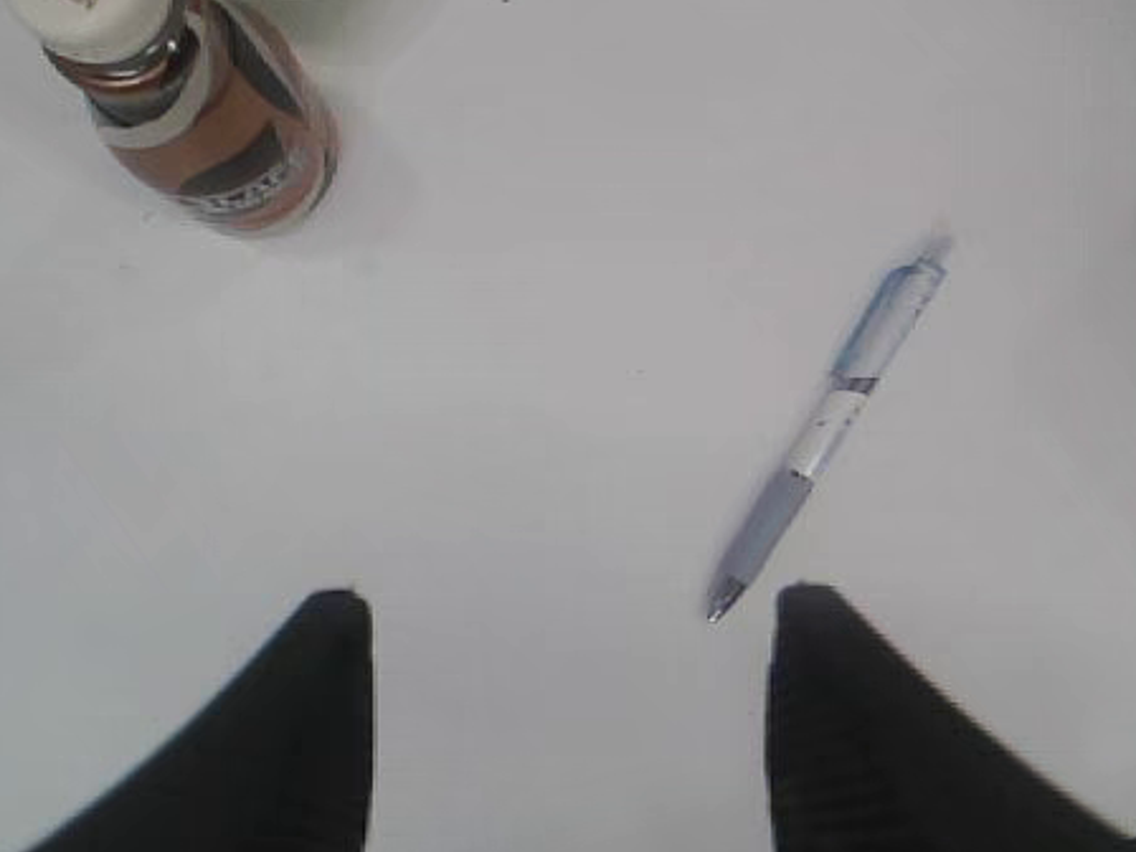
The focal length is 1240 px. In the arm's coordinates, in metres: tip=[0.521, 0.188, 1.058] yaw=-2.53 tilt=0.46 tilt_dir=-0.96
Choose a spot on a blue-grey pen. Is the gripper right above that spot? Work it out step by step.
Blue-grey pen: pixel (909, 287)
Where the gripper would land: (560, 525)
Offset right in the image ≈ 0.115 m
Offset up in the image ≈ 0.080 m
Image right, in the arm's axes = (cos(yaw), sin(yaw)) = (cos(-2.53), sin(-2.53)) = (-0.819, -0.574)
Image up, in the arm's axes = (-sin(yaw), cos(yaw)) = (0.574, -0.819)
Move = offset right × image right + offset up × image up = 0.115 × (-0.819, -0.574) + 0.080 × (0.574, -0.819) = (-0.048, -0.132) m
New position = tip + move = (0.521, 0.188) + (-0.048, -0.132) = (0.473, 0.056) m
Distance to move = √((-0.048)² + (-0.132)²) = 0.140 m
Lined up (within 0.02 m)? 0.140 ≥ 0.02, so no
